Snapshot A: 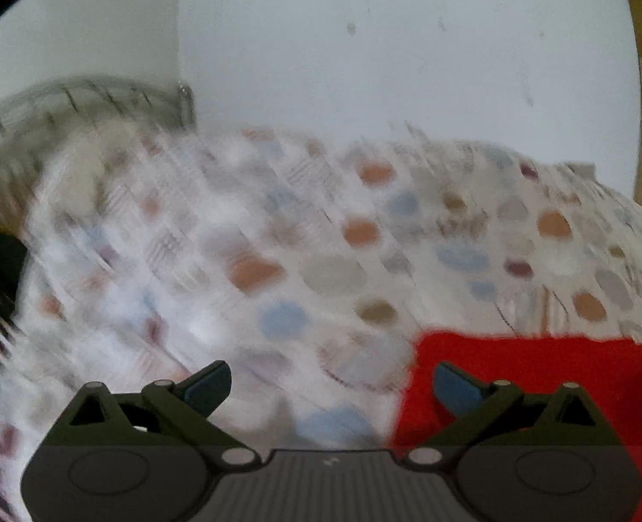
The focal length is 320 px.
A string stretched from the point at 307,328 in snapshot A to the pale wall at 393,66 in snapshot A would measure 129.7 cm.
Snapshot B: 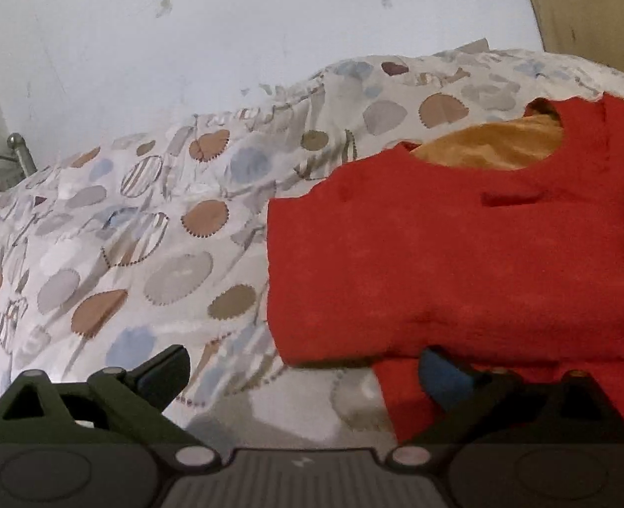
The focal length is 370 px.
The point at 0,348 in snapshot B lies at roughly 29.7 cm from the camera.
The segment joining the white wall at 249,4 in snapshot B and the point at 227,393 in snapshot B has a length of 136.0 cm.
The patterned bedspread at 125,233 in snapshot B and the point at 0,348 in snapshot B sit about 21.1 cm from each other.
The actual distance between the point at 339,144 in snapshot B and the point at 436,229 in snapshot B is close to 24.5 cm.
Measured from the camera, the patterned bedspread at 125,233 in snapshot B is 37.7 cm away.
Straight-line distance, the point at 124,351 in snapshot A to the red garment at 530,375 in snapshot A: 39.3 cm.
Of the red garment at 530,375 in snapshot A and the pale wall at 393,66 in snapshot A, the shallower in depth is the red garment.
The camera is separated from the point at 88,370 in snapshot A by 28.1 cm.
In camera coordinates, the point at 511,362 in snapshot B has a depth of 13.1 cm.
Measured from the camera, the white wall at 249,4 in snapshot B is 110.6 cm away.
